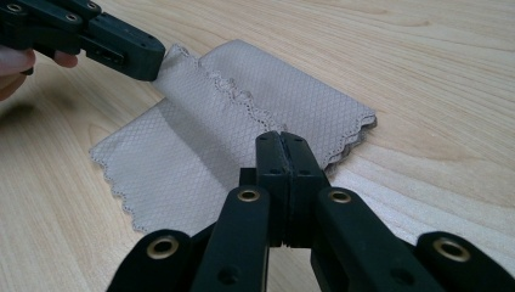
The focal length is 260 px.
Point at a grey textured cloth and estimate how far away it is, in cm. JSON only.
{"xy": [173, 159], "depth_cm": 16.4}
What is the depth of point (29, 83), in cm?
23.9
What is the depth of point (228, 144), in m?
0.126
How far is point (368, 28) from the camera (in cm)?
20.4
